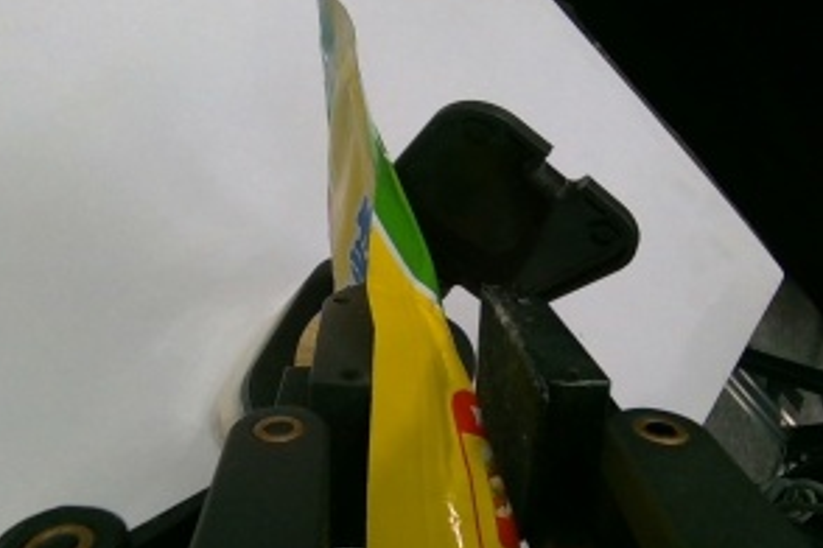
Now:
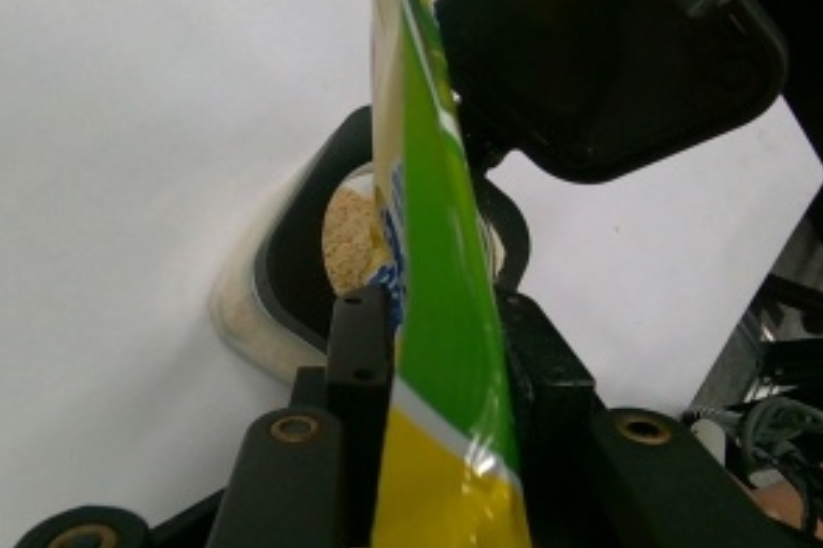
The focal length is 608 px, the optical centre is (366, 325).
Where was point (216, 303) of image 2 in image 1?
[216, 416]
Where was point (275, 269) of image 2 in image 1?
[263, 391]
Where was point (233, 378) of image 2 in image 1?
hidden
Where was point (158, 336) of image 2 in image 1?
[167, 447]
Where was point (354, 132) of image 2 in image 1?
[322, 279]
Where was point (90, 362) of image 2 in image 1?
[109, 470]
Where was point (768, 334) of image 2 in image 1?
[788, 418]
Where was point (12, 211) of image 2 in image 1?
[50, 345]
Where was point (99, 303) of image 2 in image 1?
[118, 419]
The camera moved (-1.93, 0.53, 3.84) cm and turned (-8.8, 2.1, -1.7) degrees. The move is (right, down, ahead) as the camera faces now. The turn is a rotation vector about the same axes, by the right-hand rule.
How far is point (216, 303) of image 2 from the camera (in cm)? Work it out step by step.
In image 1: (216, 416)
Lens distortion: small
With the camera's turn undone = (216, 416) rotated by (8.8, -2.1, 1.7) degrees = (193, 318)
Parallax in x = 193 − 216 = -23 px
Pixels from centre = 193 − 366 = -173 px
Depth = (focal length × move right − pixels from centre × move ahead) / parallax = (608 × (-1.93) − (-173) × 3.84) / (-23) = (-1173.44 − (-664.32)) / (-23) = -509.12 / (-23) = 22.1 cm
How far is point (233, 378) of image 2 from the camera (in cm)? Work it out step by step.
In image 1: hidden, so can't triangulate
Depth by eye ≈ 23.2 cm
